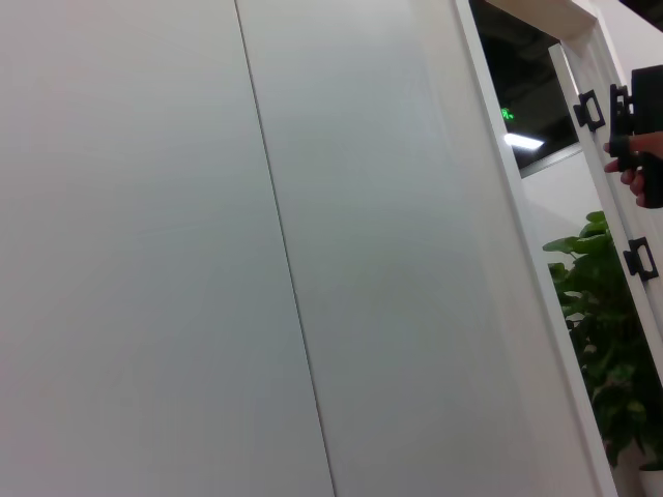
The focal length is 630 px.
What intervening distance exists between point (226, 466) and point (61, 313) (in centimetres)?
22.1

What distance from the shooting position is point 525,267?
4.015 feet

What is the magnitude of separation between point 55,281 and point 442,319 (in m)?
0.59

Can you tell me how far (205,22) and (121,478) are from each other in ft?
1.80

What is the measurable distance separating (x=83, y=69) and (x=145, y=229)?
0.583 feet

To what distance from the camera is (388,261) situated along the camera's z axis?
3.028ft

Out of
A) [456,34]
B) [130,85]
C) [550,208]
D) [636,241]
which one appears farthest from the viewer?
[550,208]

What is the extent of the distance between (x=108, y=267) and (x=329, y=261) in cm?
30.6

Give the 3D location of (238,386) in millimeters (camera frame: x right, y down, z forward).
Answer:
(-107, 147, 673)

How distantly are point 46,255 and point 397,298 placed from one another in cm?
49.1

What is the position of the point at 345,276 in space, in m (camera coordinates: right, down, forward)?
(0.009, 0.037, 0.844)

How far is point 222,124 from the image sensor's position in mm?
767

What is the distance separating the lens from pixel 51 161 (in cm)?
60.2

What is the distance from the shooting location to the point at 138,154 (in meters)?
0.67

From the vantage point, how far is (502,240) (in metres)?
1.19

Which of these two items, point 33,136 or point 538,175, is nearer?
point 33,136

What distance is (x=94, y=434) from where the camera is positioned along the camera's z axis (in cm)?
55.5

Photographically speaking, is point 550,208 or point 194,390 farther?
point 550,208

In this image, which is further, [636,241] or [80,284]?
[636,241]

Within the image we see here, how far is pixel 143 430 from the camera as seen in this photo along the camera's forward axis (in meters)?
0.59

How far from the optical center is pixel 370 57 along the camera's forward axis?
1051 mm

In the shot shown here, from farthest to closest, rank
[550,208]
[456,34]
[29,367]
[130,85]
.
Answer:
1. [550,208]
2. [456,34]
3. [130,85]
4. [29,367]

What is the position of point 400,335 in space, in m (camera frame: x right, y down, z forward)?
(0.087, 0.122, 0.889)
